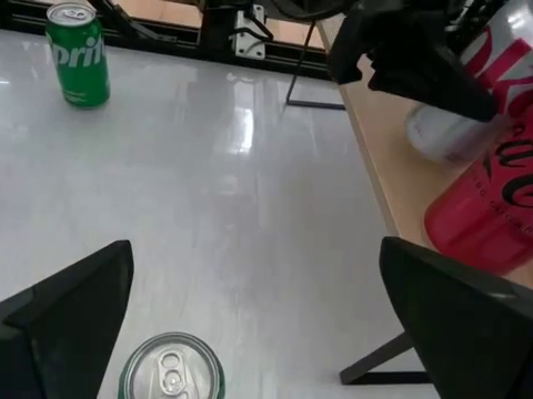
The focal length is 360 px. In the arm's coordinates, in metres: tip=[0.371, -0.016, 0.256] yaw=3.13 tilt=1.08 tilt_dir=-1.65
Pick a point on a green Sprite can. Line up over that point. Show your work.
Green Sprite can: pixel (172, 370)
Spot straight below the gripper: (211, 383)
Error right in the picture ≈ -0.024 m
Error up in the picture ≈ 0.006 m
Picture right, in the arm's axes = (cos(yaw), sin(yaw)) = (cos(3.13), sin(3.13)) = (-1.000, 0.012)
Picture up, in the arm's axes = (-sin(yaw), cos(yaw)) = (-0.012, -1.000)
Move = error right × picture right + error up × picture up = -0.024 × (-1.000, 0.012) + 0.006 × (-0.012, -1.000) = (0.024, -0.006) m
Target = tip + move = (0.371, -0.016) + (0.024, -0.006) = (0.395, -0.022) m
Length of the move = √(0.024² + (-0.006)²) = 0.025 m
Already lined up (within 0.02 m)? 0.025 ≥ 0.02, so no
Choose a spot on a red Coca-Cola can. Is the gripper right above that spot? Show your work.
Red Coca-Cola can: pixel (503, 216)
Spot straight below the gripper: (211, 383)
Error right in the picture ≈ 0.155 m
Error up in the picture ≈ 0.070 m
Picture right, in the arm's axes = (cos(yaw), sin(yaw)) = (cos(3.13), sin(3.13)) = (-1.000, 0.012)
Picture up, in the arm's axes = (-sin(yaw), cos(yaw)) = (-0.012, -1.000)
Move = error right × picture right + error up × picture up = 0.155 × (-1.000, 0.012) + 0.070 × (-0.012, -1.000) = (-0.156, -0.068) m
Target = tip + move = (0.371, -0.016) + (-0.156, -0.068) = (0.215, -0.084) m
Length of the move = √((-0.156)² + (-0.068)²) = 0.170 m
Lined up (within 0.02 m)? 0.170 ≥ 0.02, so no
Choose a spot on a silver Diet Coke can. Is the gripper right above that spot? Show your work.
Silver Diet Coke can: pixel (522, 55)
Spot straight below the gripper: (211, 383)
Error right in the picture ≈ 0.163 m
Error up in the picture ≈ 0.144 m
Picture right, in the arm's axes = (cos(yaw), sin(yaw)) = (cos(3.13), sin(3.13)) = (-1.000, 0.012)
Picture up, in the arm's axes = (-sin(yaw), cos(yaw)) = (-0.012, -1.000)
Move = error right × picture right + error up × picture up = 0.163 × (-1.000, 0.012) + 0.144 × (-0.012, -1.000) = (-0.165, -0.142) m
Target = tip + move = (0.371, -0.016) + (-0.165, -0.142) = (0.206, -0.158) m
Length of the move = √((-0.165)² + (-0.142)²) = 0.218 m
Lined up (within 0.02 m)? 0.218 ≥ 0.02, so no
